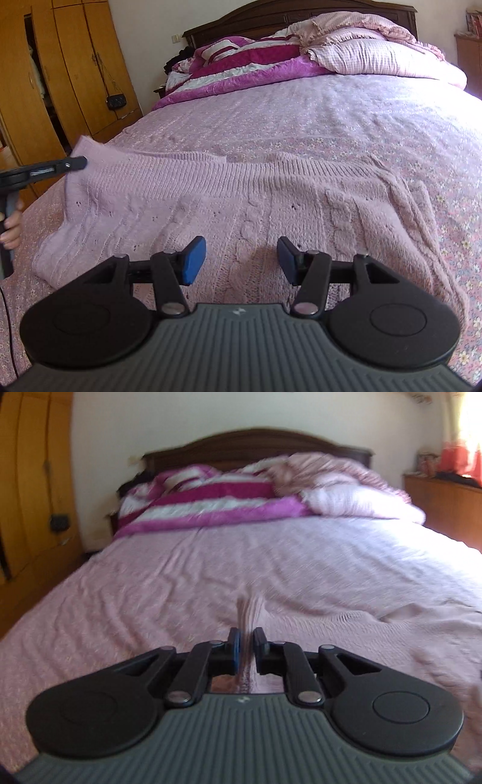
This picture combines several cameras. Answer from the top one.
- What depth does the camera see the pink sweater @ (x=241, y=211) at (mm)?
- Roughly 217 mm.
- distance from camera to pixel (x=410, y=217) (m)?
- The camera is 0.160 m from pixel (x=410, y=217).
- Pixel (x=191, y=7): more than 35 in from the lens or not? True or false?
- True.
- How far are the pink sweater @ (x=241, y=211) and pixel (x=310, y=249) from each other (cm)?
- The distance is about 8.0 cm.
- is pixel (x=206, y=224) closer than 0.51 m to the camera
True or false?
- True.
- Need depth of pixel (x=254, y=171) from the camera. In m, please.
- 0.269 m.
